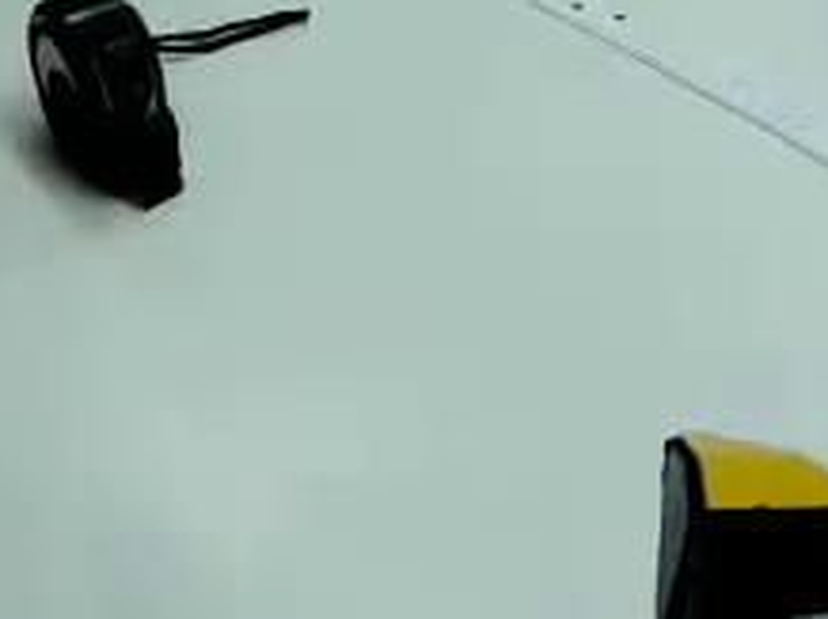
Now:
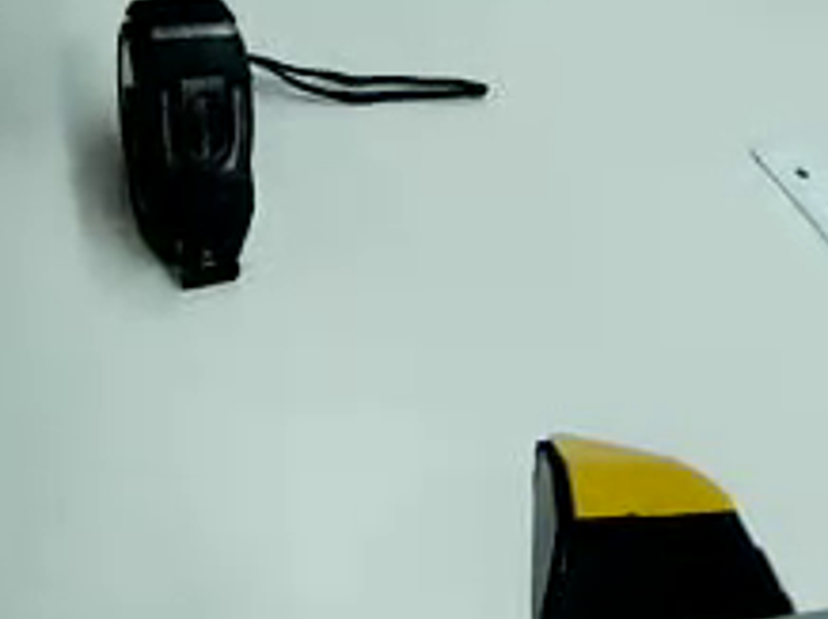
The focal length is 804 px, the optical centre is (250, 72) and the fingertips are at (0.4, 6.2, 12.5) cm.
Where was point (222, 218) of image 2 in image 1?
[159, 145]
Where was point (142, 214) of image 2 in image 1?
[82, 167]
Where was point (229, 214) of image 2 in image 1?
[163, 141]
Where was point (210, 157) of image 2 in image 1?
[141, 95]
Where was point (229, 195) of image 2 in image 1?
[159, 127]
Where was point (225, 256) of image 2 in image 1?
[170, 175]
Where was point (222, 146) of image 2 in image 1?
[146, 86]
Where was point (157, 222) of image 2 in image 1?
[102, 167]
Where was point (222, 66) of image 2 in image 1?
[127, 28]
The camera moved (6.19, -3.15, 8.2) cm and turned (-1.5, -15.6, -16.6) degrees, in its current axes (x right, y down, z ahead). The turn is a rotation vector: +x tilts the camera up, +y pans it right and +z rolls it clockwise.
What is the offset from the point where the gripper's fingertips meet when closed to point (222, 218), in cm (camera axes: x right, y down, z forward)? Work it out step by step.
Same point in image 1: (159, 145)
Lens distortion: small
Without the rotation = (159, 145) rotated by (1.5, 15.6, 16.6) degrees = (362, 127)
Parallax in x = 362 - 222 = 140 px
Pixels from centre = 362 - 250 = 112 px
Depth = (focal length · move right - pixels from centre · move ahead) / parallax = (804 · 6.19 - 112 · 8.2) / 140 = (4976.76 - 918.4) / 140 = 4058.36 / 140 = 29.0 cm
Right of the camera = (x - centre x) · depth / focal length = (222 - 250) · 29.0 / 804 = -1.0 cm
Down from the camera = (y - centre y) · depth / focal length = (218 - 72) · 29.0 / 804 = 5.3 cm
Offset = (right, down, depth) - fingertips = (-1.0, 5.3, 29.0) - (0.4, 6.2, 12.5) = (-1.4, -0.9, 16.5) cm
Between the fingers? no
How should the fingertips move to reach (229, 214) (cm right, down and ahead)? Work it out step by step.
Same point in image 1: (163, 141)
Lens distortion: small
Without the rotation = (163, 141) rotated by (1.5, 15.6, 16.6) degrees = (367, 124)
Parallax in x = 367 - 229 = 138 px
Pixels from centre = 367 - 250 = 117 px
Depth = (focal length · move right - pixels from centre · move ahead) / parallax = (804 · 6.19 - 117 · 8.2) / 138 = (4976.76 - 959.4) / 138 = 4017.36 / 138 = 29.1 cm
Right of the camera = (x - centre x) · depth / focal length = (229 - 250) · 29.1 / 804 = -0.8 cm
Down from the camera = (y - centre y) · depth / focal length = (214 - 72) · 29.1 / 804 = 5.1 cm
Offset = (right, down, depth) - fingertips = (-0.8, 5.1, 29.1) - (0.4, 6.2, 12.5) = (-1.2, -1.1, 16.6) cm
Between the fingers? no
